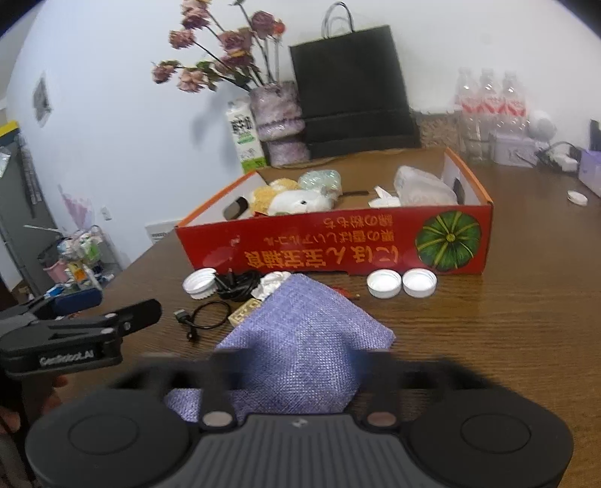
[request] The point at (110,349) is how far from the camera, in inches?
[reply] 4.5
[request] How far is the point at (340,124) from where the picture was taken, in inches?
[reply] 22.9
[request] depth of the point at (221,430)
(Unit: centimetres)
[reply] 5.2
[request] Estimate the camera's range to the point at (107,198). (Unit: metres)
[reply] 1.269
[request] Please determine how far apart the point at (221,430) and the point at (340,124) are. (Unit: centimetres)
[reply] 65.8
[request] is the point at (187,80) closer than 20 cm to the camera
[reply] Nope.
